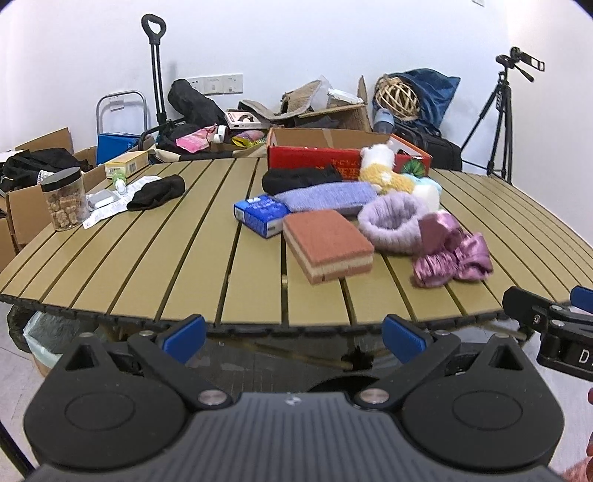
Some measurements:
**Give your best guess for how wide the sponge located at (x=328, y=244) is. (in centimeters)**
8.1 centimeters

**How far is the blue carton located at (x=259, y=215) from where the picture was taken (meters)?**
0.345 meters

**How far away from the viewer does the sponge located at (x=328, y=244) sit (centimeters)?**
28.2 centimeters

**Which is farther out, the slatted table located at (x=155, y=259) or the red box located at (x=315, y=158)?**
the red box

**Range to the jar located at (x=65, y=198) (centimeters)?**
34.7 centimeters

